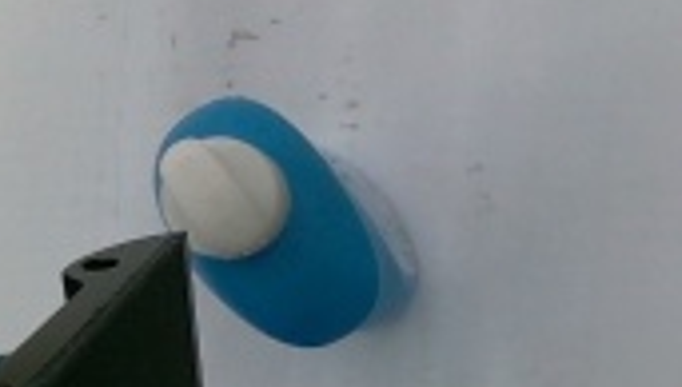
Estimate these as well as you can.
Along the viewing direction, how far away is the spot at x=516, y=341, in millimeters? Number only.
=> 406
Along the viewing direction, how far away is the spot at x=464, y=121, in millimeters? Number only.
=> 420
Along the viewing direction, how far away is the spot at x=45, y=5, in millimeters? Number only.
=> 462
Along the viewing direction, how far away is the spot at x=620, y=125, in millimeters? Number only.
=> 407
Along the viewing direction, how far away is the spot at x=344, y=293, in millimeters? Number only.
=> 266
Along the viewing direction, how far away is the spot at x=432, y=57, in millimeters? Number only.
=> 425
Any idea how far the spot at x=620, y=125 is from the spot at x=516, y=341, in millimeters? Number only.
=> 115
